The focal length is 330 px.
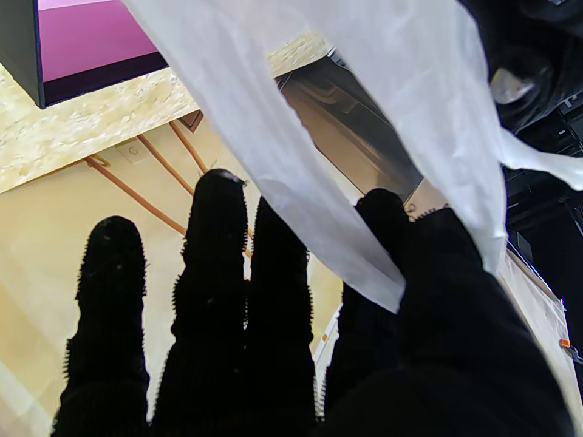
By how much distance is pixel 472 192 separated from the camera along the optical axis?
81mm

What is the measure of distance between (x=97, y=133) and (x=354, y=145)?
0.557 metres

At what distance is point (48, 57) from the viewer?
0.211m

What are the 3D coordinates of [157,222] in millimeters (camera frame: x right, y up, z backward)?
(-201, -6, -492)

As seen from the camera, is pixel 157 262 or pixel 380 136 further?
pixel 380 136

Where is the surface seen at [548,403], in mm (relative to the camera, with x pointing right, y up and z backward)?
(39, -28, -51)

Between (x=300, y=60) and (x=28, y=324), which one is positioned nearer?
(x=28, y=324)

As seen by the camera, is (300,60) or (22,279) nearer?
(22,279)

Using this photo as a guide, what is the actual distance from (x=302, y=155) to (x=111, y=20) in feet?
0.852

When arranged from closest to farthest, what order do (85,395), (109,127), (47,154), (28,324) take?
1. (85,395)
2. (28,324)
3. (47,154)
4. (109,127)

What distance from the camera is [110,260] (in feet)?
0.314

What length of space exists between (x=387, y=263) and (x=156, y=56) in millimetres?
265

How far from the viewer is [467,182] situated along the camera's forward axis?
3.21 inches

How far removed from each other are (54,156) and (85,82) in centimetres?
22.9

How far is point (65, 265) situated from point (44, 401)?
146 mm

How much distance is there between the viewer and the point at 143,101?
441mm

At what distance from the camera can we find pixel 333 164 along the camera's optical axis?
726 millimetres

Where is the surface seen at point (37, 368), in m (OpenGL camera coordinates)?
(-0.251, -0.148, -0.319)

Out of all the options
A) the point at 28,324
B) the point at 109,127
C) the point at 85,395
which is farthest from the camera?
the point at 109,127

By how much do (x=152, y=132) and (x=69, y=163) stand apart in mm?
155

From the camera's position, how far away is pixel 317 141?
0.743 m

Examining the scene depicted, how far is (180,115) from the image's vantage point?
56.1 centimetres

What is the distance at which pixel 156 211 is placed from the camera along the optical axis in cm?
50.0
